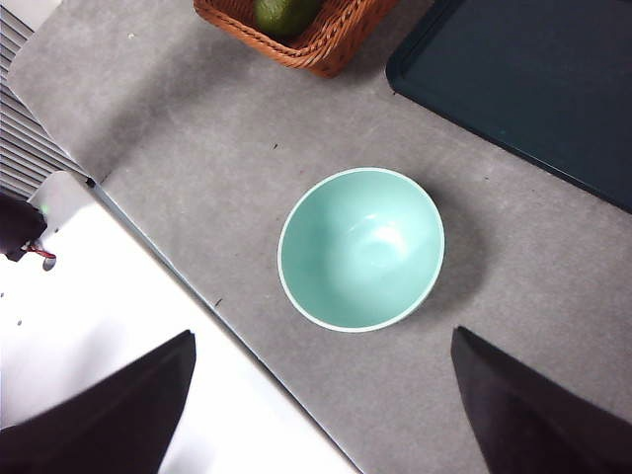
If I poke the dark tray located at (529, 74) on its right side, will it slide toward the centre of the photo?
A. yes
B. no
A
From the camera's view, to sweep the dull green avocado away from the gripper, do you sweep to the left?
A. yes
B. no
A
